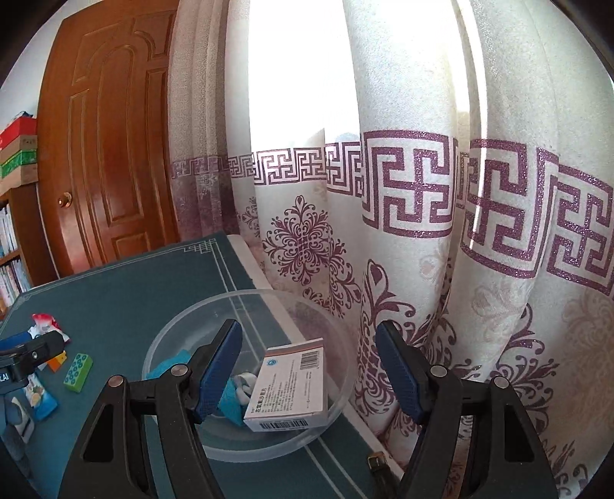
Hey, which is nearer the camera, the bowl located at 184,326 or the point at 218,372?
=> point at 218,372
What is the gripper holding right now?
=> The gripper isn't holding anything; its fingers are open.
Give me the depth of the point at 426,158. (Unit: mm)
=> 86
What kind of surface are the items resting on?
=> They are on a dark green-blue tabletop with pale lines near its edge.
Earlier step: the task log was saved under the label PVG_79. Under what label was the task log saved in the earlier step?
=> The task log was saved under the label PVG_79.
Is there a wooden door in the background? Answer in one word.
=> Yes
